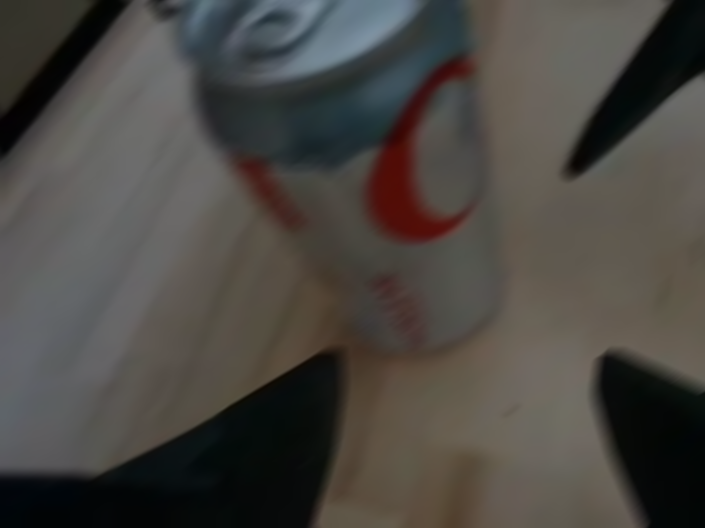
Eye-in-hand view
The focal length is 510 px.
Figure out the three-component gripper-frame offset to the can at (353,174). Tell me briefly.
It's 1.0in left, 1.6in up and 0.5in forward.
